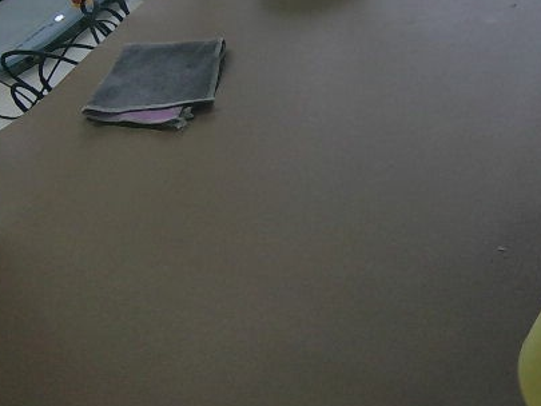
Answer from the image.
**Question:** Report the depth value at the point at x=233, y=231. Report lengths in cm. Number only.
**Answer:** 47.5

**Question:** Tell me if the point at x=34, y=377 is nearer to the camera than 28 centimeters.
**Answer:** No

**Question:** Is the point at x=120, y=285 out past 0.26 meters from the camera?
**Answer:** Yes

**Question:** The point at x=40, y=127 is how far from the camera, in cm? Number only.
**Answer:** 62.4

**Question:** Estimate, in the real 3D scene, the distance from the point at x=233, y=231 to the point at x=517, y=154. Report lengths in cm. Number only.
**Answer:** 21.9

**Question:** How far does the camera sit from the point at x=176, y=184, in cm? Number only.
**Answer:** 52.4

